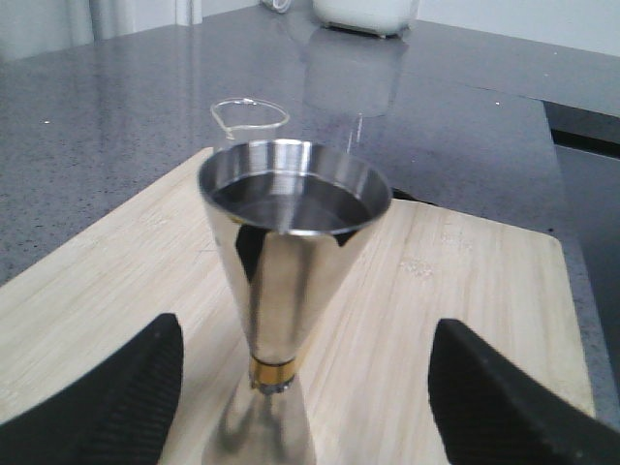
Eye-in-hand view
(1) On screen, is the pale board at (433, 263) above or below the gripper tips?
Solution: Above
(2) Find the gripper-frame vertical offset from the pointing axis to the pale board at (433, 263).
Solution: Down by 6.2 cm
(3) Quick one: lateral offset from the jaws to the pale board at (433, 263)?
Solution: Right by 7.9 cm
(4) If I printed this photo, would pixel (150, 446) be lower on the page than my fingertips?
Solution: Yes
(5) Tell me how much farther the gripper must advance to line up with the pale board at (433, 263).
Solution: ~16.9 cm
